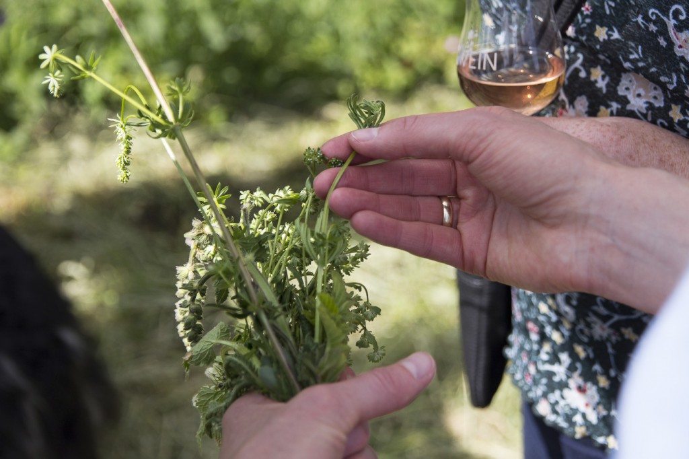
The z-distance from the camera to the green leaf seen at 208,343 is 590mm.
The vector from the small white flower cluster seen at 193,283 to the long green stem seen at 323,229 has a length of 94mm.
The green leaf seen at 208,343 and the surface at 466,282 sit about 359mm from each other.
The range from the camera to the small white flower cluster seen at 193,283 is 586mm.
